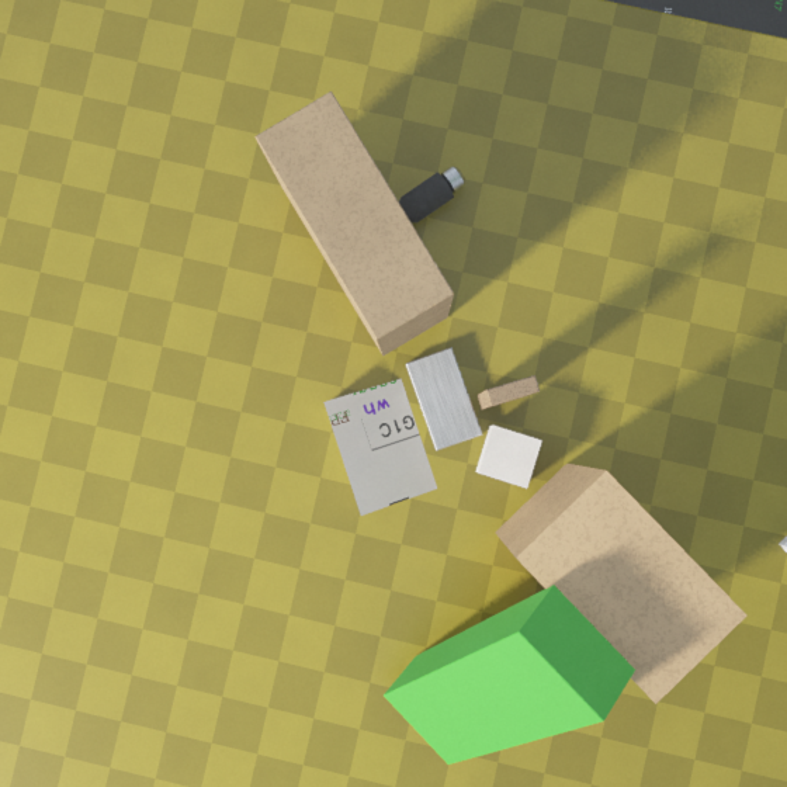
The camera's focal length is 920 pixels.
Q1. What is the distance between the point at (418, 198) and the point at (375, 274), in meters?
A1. 0.123

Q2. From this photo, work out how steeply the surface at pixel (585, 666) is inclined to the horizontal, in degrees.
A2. 36

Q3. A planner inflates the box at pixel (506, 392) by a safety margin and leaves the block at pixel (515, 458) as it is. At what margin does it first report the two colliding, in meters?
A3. 0.013

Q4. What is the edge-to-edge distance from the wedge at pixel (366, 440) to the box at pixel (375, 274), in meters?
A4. 0.020

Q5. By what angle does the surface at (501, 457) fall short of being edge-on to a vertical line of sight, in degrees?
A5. 90

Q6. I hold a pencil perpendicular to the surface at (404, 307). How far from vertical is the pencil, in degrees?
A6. 0

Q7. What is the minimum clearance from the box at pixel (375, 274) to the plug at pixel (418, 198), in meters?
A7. 0.009

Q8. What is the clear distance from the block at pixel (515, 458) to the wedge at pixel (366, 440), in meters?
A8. 0.031

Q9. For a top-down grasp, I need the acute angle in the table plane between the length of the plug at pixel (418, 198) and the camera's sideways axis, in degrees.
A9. 35

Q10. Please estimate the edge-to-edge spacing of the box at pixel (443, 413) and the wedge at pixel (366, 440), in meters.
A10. 0.007

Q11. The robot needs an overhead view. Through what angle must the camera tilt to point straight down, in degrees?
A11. 3

